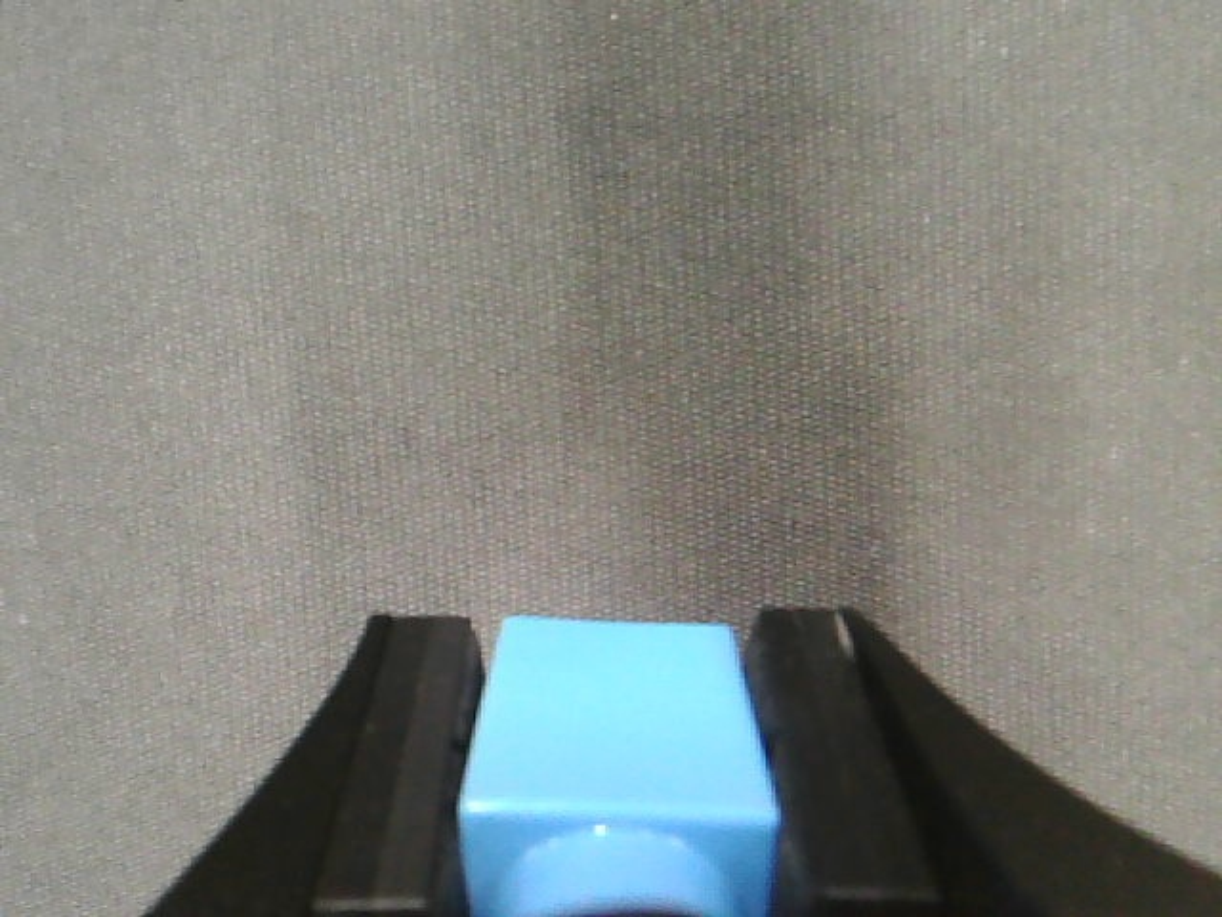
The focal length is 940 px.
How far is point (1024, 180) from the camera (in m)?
0.21
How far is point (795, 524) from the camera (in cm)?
21.6
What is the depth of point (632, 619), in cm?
22.0
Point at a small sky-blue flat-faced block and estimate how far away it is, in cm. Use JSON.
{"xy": [617, 797], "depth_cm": 8.1}
